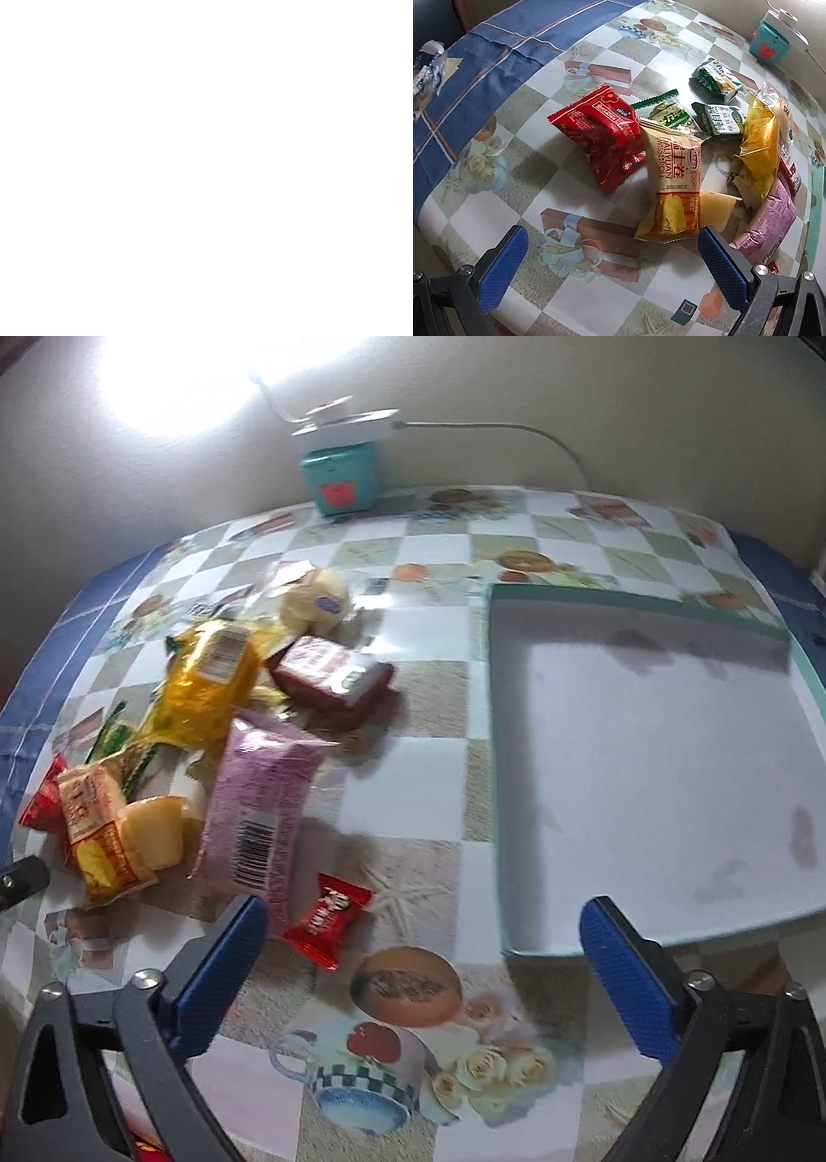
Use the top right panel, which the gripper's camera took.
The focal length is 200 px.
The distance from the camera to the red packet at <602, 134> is 17.4 cm.
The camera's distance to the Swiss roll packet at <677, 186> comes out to 16.2 cm.
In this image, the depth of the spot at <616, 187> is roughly 19.4 cm.
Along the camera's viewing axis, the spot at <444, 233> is 14.9 cm out.
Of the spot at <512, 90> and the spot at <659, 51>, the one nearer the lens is the spot at <512, 90>.
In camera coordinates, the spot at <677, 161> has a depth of 16.2 cm.
